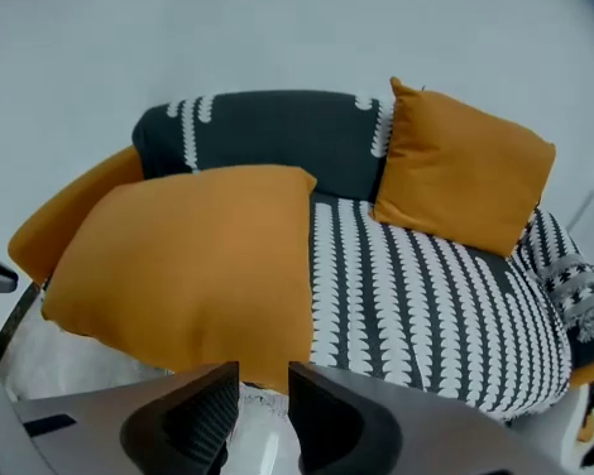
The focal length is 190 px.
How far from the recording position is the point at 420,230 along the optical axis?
0.461 m

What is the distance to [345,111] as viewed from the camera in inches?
19.17

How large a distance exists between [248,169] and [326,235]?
8.68 inches

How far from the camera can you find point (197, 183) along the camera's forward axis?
0.300m

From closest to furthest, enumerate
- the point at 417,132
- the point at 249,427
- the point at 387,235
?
the point at 249,427, the point at 417,132, the point at 387,235

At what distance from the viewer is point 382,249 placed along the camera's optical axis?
0.413 m

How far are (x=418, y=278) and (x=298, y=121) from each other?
480 millimetres

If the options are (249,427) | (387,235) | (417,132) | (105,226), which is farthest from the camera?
(387,235)

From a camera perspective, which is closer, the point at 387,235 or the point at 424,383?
the point at 424,383

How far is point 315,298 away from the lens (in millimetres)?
303

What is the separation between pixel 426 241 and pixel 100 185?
0.916 metres

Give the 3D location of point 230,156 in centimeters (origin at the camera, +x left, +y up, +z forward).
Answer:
(19.5, 25.7, 55.3)

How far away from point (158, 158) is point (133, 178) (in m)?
0.115

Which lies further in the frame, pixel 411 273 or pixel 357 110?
pixel 357 110

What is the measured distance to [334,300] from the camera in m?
0.304

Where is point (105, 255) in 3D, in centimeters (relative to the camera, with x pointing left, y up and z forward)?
(27.7, -1.7, 19.5)

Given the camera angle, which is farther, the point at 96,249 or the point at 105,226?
the point at 105,226

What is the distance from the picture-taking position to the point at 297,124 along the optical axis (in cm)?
50.9

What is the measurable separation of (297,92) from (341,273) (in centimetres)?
50.0

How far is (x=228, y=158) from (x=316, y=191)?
0.289m

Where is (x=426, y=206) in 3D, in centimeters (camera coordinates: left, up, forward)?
(-30.1, 7.8, 42.1)

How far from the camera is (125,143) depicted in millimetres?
600

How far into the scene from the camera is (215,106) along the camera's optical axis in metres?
0.497
